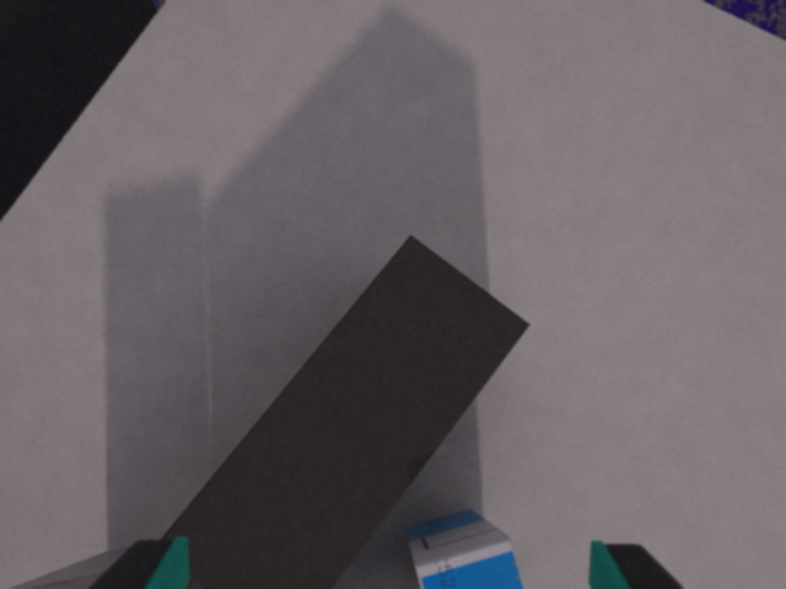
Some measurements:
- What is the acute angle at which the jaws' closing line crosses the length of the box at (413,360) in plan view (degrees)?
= 52
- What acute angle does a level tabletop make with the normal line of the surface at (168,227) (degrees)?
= 90
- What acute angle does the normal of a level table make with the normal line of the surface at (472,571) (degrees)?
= 0
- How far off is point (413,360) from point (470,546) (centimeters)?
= 6.3
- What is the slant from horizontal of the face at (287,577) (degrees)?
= 0
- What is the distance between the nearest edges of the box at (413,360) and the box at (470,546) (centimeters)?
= 1.4
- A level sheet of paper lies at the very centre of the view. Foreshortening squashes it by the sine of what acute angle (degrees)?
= 77
